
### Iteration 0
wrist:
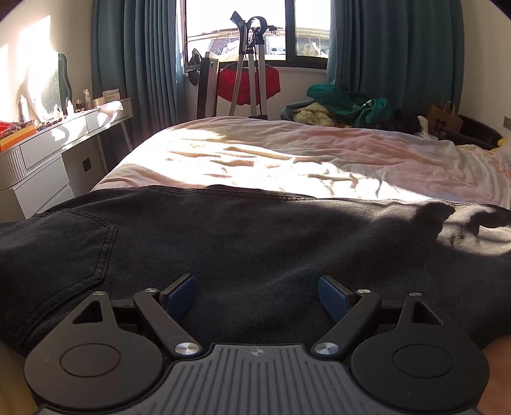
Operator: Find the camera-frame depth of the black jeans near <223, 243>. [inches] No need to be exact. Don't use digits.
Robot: Nine inches
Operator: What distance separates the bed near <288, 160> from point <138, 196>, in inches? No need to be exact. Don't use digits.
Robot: Twelve inches
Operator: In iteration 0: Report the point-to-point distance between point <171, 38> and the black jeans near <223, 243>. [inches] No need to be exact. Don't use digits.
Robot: Seventy-two inches
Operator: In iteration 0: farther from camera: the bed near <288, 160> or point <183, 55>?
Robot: Point <183, 55>

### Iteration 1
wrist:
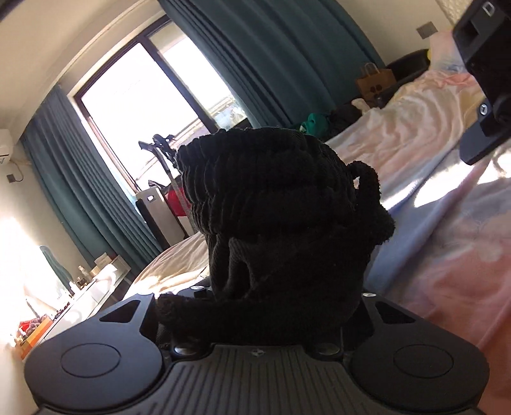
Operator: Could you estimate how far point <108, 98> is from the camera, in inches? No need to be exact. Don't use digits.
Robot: Sixty-eight inches
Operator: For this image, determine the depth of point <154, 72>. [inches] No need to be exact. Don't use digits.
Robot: Sixty-six inches
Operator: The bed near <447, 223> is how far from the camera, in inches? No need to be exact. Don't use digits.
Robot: Six inches
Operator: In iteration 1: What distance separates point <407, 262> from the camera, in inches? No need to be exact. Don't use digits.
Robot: Six inches
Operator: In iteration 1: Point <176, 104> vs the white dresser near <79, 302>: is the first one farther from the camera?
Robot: Yep
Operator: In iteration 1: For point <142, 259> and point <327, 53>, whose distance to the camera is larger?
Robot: Point <142, 259>
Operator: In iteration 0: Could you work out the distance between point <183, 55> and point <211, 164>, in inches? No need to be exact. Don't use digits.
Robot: Sixty-seven inches
